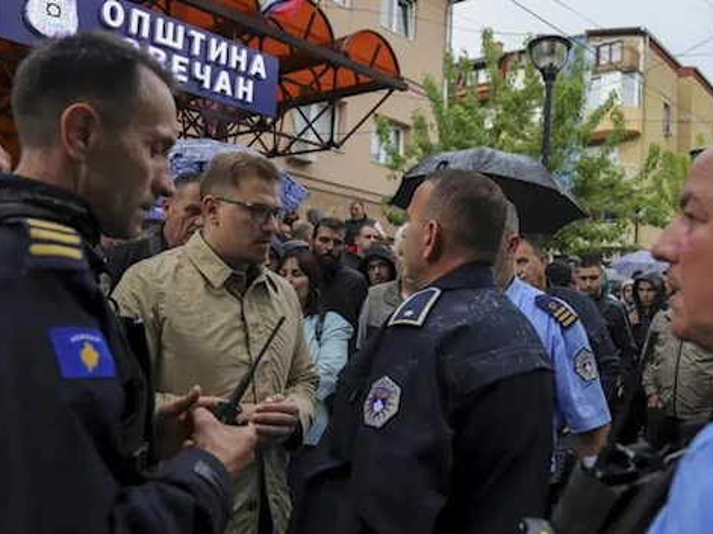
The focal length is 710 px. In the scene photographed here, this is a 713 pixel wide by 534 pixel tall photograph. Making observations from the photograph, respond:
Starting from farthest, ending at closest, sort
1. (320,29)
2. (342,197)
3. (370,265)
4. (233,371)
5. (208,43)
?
(342,197) > (320,29) > (208,43) > (370,265) > (233,371)

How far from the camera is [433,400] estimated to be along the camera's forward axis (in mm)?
2057

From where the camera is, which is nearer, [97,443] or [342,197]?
[97,443]

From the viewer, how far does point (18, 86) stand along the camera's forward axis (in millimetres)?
1517

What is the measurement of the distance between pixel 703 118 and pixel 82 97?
43.1 m

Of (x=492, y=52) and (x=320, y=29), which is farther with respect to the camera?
(x=492, y=52)

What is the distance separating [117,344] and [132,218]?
1.01 feet

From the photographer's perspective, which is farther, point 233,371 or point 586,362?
point 586,362

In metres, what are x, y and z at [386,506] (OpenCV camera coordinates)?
(0.09, 0.67, 2.00)

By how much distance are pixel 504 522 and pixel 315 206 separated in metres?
13.7

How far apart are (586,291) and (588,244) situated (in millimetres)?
11908

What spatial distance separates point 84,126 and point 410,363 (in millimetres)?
1126

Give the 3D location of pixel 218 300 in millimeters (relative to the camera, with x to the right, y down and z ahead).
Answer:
(-550, 133, 2839)

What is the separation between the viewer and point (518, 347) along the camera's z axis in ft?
7.30

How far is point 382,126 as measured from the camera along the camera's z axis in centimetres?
1589

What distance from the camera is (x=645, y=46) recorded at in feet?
111

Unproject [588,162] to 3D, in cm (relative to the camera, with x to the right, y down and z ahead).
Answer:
(569, -257, 1737)

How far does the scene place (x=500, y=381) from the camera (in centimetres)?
213

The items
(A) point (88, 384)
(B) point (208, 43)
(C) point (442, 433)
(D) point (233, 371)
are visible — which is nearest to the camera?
(A) point (88, 384)

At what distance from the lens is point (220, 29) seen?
33.6 feet

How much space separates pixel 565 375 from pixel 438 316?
1404 millimetres

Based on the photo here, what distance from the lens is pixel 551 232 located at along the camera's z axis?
17.7 ft

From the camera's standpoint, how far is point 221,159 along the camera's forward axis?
10.5 feet
